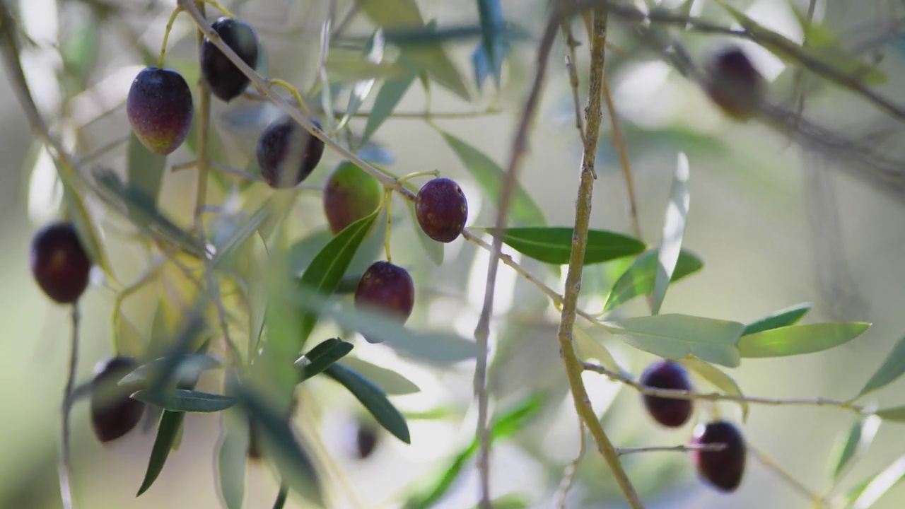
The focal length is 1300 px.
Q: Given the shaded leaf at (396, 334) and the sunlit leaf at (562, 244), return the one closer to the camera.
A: the shaded leaf
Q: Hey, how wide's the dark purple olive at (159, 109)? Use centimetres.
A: approx. 1.7 centimetres
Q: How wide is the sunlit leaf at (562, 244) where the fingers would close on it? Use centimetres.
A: approx. 0.9 centimetres
